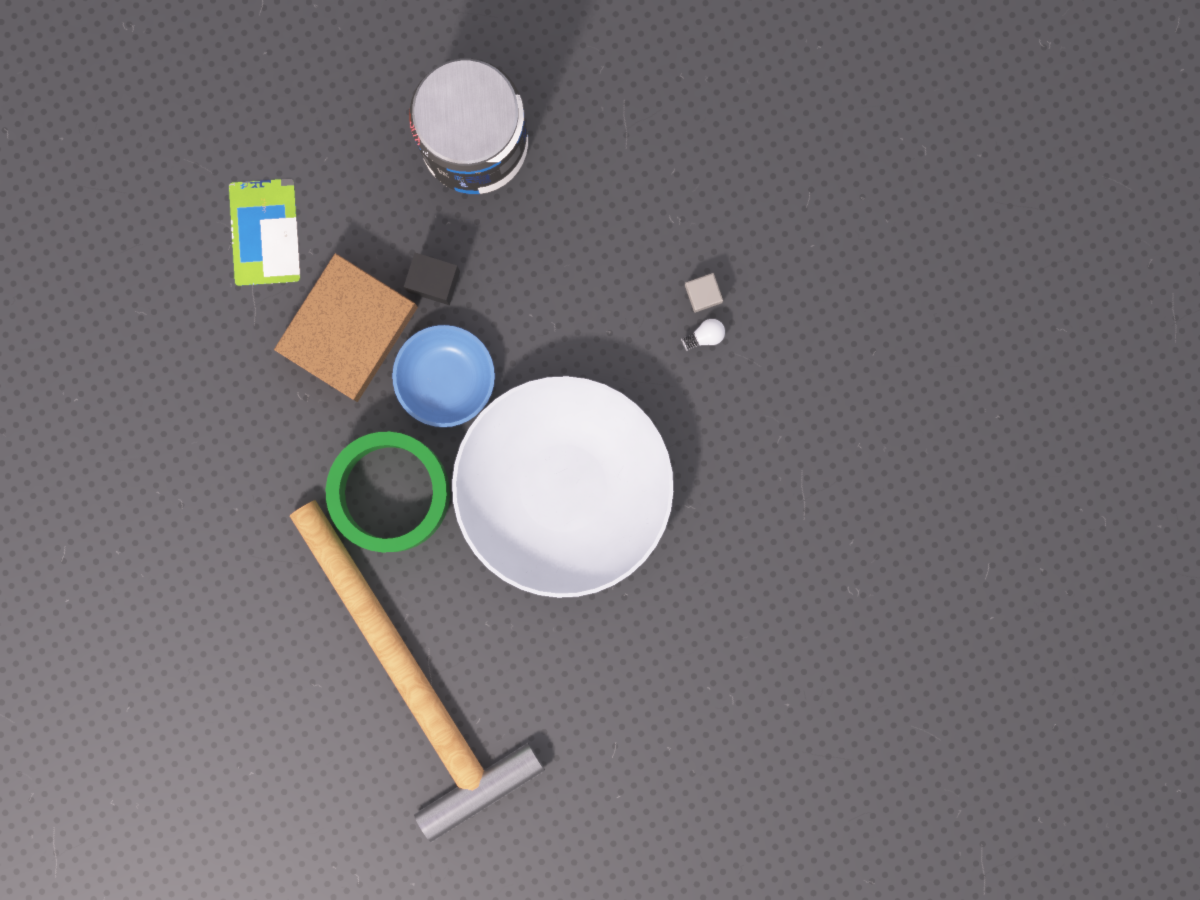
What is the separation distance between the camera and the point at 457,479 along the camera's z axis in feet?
6.706

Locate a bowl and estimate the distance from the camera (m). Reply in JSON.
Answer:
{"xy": [562, 486], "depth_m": 2.085}

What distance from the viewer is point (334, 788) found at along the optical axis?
2.079m

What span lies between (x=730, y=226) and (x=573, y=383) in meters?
0.191

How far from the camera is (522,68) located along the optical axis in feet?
6.898

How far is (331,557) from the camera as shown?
81.16 inches

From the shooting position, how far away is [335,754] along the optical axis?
208.1 centimetres

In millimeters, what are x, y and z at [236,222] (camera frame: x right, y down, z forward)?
(-302, -189, 2097)

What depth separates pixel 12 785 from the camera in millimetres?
2080

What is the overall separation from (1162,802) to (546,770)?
50.8 centimetres

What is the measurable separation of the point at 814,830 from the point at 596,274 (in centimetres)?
49.3

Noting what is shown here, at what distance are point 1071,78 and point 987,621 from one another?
45.7cm

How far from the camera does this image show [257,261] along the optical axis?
209.6 cm

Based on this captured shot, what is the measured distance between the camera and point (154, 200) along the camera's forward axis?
2.098 metres

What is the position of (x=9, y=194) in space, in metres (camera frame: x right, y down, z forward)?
(-0.491, -0.213, 2.099)
